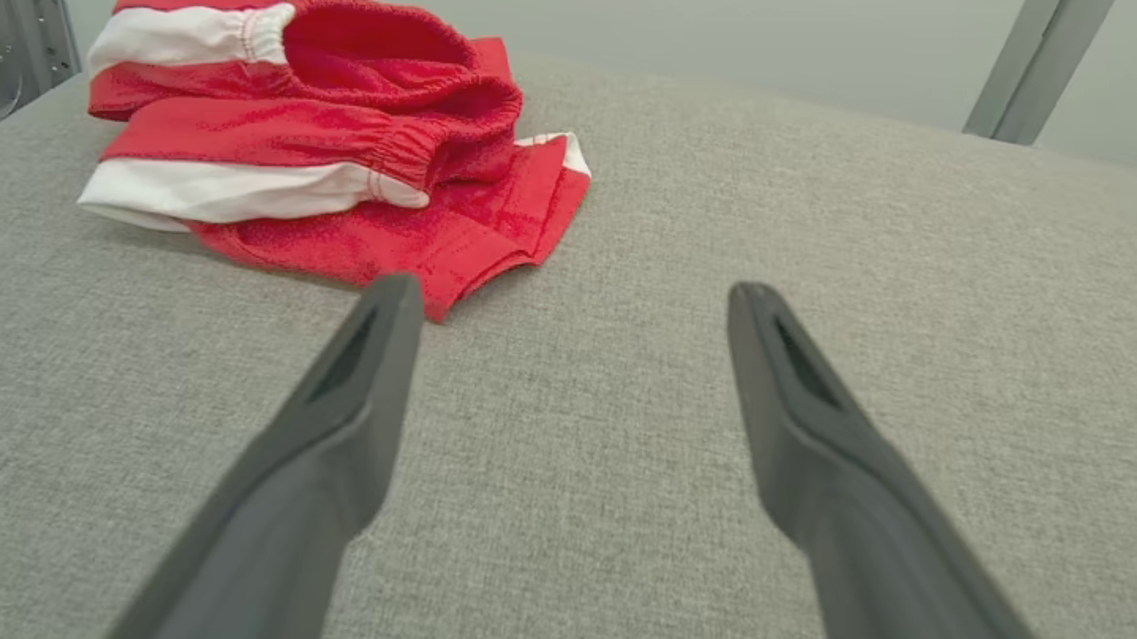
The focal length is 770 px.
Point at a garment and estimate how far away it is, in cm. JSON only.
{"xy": [315, 143], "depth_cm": 24.7}
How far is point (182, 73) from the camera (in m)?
0.27
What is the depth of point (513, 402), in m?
0.23
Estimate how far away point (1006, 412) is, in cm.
24.8
